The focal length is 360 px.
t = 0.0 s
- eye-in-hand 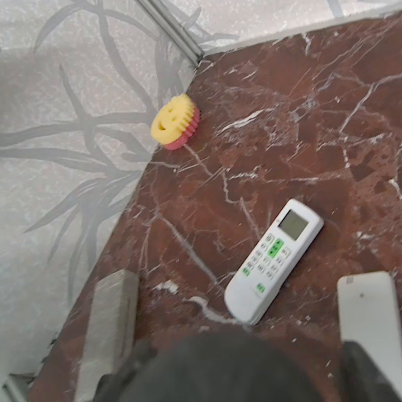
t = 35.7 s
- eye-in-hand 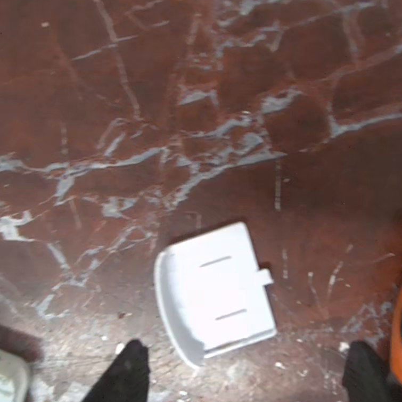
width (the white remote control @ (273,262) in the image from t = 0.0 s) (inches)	2.1
